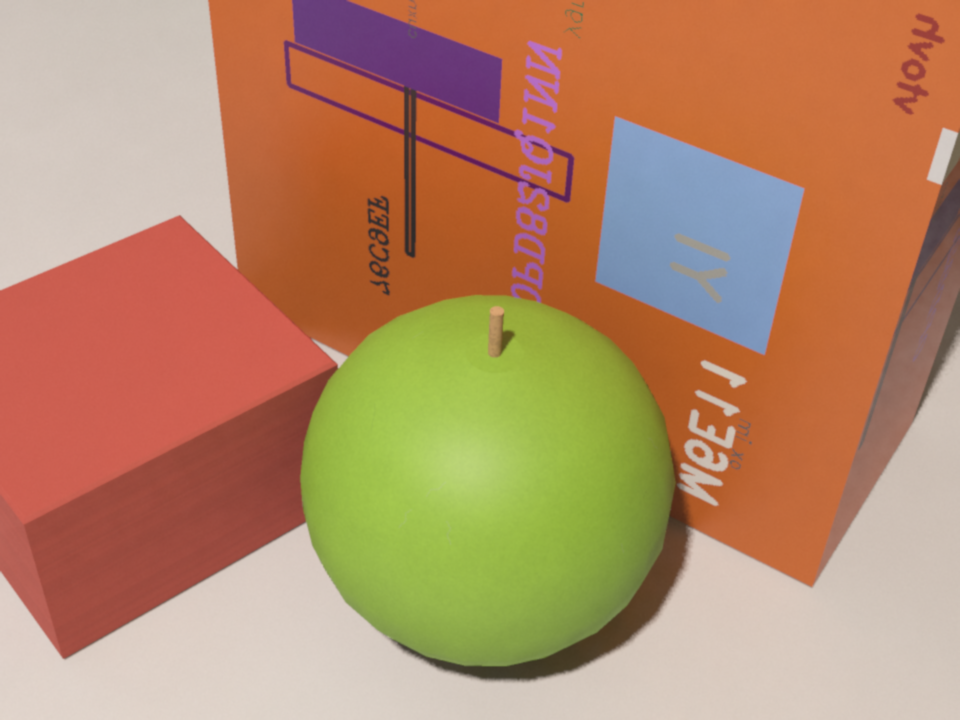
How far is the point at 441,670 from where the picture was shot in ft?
0.936

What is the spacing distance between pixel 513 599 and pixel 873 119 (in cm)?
10.2

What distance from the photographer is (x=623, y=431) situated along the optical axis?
0.254m

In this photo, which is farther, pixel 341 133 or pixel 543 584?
pixel 341 133

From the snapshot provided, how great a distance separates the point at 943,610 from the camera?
30.1 cm

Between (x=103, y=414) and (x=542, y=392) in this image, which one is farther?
(x=103, y=414)

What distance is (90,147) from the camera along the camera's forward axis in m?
0.413

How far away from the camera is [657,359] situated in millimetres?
290

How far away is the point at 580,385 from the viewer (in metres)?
0.254

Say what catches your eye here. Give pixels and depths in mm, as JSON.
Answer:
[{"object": "box", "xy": [144, 428], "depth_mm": 271}]

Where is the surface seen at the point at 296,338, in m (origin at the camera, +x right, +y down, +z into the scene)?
(-0.038, -0.004, 0.292)

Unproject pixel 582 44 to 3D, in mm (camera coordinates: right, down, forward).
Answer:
(19, -57, 254)

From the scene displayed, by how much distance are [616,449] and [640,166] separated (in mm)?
54

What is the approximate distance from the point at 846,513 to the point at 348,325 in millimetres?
126

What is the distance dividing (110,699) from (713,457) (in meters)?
0.133

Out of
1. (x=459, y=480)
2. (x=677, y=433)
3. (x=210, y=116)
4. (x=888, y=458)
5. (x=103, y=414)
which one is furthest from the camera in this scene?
(x=210, y=116)

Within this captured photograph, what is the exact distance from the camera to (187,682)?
11.07 inches

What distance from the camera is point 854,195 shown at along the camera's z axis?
9.45 inches
